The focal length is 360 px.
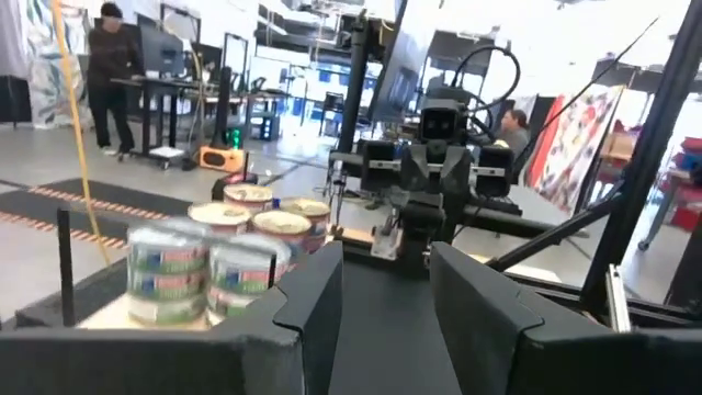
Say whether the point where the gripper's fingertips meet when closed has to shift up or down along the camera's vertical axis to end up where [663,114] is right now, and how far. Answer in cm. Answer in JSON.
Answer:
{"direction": "up", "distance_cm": 16.1}

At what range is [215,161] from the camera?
424.4 centimetres

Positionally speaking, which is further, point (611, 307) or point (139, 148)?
point (139, 148)

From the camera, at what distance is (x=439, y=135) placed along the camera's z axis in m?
0.464

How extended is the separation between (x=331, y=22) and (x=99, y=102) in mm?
3179

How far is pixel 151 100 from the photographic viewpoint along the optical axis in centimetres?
420.3

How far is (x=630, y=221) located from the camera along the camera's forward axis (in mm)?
634

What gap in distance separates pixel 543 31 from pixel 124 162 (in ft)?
17.922

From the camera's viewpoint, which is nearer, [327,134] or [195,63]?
[195,63]

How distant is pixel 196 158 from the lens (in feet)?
13.807

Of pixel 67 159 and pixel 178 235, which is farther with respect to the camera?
pixel 67 159

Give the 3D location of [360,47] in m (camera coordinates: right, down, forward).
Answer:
(0.019, -0.475, 1.097)

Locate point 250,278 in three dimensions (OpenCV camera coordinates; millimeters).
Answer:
(-105, 78, 359)

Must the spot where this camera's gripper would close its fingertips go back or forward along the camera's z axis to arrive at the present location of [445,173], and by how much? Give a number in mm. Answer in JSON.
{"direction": "forward", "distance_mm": 285}

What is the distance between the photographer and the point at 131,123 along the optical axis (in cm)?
441.0

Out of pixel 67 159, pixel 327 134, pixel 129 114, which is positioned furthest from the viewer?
pixel 327 134

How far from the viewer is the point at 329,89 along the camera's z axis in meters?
5.198

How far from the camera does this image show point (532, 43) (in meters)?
4.694

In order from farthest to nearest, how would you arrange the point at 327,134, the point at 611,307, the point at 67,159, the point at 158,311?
the point at 327,134, the point at 67,159, the point at 611,307, the point at 158,311

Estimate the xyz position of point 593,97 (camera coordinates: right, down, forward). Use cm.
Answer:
(285.4, -124.1, 419.0)

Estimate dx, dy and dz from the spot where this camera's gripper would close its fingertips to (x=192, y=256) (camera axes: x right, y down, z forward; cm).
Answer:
(-18.0, 3.9, 26.3)

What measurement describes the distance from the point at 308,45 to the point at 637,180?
17.225ft

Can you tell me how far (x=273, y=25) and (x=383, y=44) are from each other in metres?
4.629

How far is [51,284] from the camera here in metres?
1.823

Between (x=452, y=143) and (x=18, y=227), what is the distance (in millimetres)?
2989

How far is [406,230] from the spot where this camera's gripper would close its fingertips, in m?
0.623

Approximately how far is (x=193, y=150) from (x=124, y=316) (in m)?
4.371
